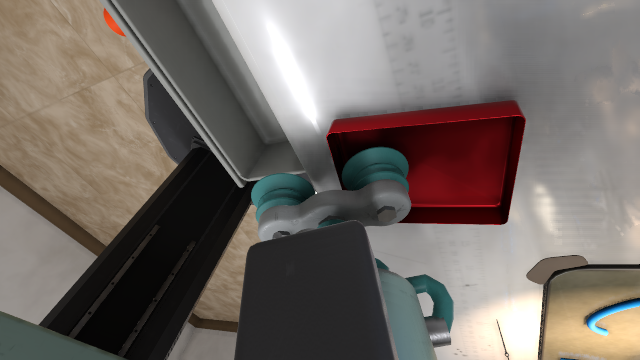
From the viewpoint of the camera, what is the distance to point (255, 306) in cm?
6.7

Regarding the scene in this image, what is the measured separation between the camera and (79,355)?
1.261ft

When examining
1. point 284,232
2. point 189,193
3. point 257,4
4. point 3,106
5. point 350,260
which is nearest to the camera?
point 350,260

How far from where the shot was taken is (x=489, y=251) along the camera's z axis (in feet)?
0.58

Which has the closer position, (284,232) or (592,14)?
(592,14)

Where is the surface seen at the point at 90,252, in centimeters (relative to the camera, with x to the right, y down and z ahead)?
(-168.0, 53.1, 223.7)

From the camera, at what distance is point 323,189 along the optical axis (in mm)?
175

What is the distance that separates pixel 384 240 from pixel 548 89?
0.12 metres

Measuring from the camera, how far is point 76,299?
57.4 cm

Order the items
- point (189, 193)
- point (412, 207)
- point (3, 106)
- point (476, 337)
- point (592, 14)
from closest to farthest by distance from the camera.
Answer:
point (592, 14) → point (412, 207) → point (476, 337) → point (189, 193) → point (3, 106)

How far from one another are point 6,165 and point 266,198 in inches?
99.30

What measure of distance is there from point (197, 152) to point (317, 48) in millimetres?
840

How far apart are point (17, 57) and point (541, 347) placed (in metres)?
1.79

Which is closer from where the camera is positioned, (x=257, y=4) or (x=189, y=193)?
(x=257, y=4)

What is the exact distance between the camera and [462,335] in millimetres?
257

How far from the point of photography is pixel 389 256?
0.671 ft

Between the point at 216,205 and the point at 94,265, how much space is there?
0.920ft

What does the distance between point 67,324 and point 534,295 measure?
712 mm

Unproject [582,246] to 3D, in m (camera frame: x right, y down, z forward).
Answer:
(0.135, 0.034, 0.157)

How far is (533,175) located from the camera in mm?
136

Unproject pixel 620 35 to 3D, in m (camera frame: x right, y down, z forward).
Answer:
(0.093, -0.045, 0.094)

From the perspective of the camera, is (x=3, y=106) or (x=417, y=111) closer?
(x=417, y=111)

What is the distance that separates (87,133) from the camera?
143.5 centimetres
